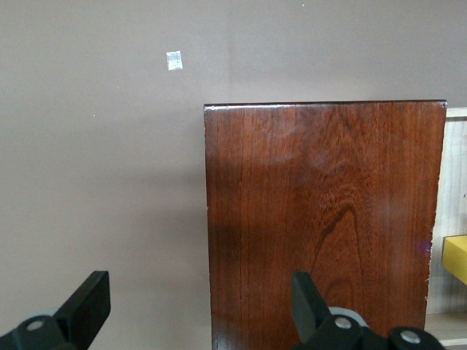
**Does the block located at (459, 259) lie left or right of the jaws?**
Right

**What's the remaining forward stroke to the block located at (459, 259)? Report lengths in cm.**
About 24.7 cm

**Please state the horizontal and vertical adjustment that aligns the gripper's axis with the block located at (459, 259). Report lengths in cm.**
Right by 33.5 cm; down by 9.3 cm

